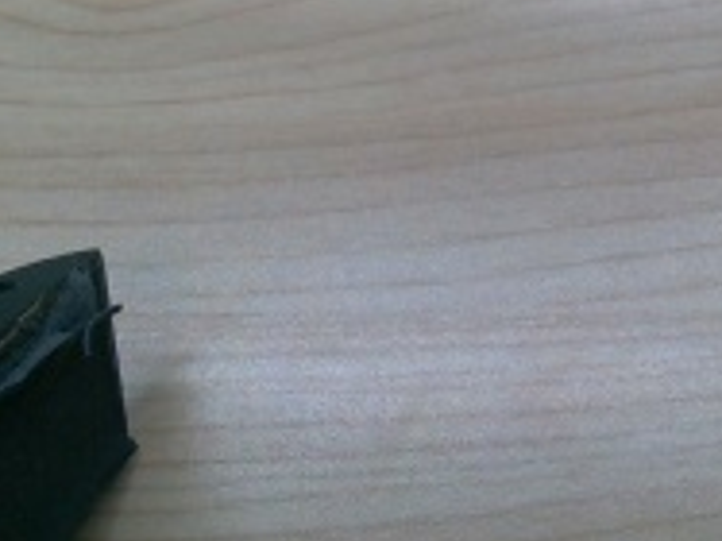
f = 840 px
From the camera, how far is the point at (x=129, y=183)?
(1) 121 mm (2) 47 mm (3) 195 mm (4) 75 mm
(1) 121 mm
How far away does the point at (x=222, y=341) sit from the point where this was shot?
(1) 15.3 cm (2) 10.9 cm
(2) 10.9 cm
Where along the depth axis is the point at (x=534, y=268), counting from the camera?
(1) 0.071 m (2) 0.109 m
(2) 0.109 m
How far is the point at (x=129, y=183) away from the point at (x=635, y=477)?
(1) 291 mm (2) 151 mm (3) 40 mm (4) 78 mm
(4) 78 mm
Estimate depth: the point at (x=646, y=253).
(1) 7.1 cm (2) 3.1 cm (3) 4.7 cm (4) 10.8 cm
(4) 10.8 cm
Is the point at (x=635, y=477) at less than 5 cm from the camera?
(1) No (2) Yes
(1) No
